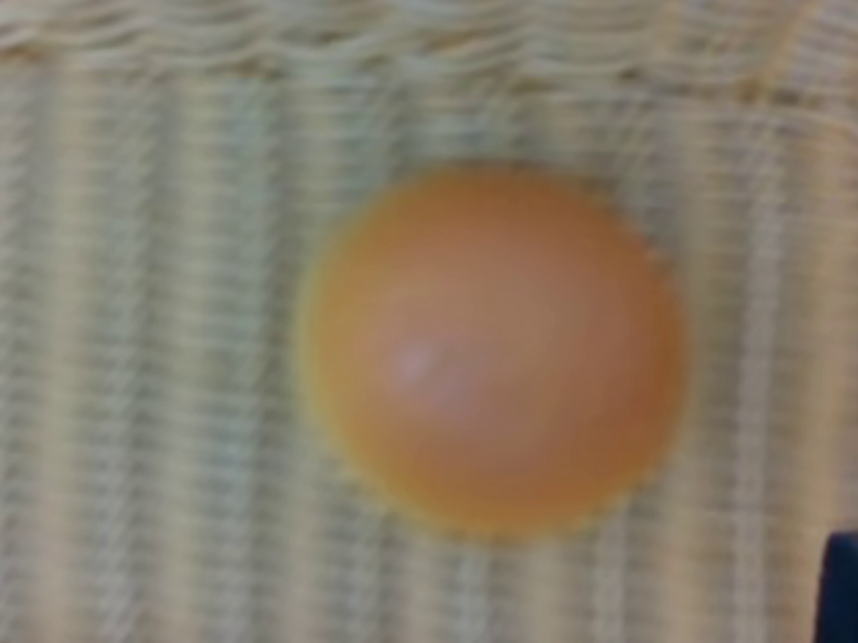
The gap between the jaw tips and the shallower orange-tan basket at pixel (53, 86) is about 5.8 inches.
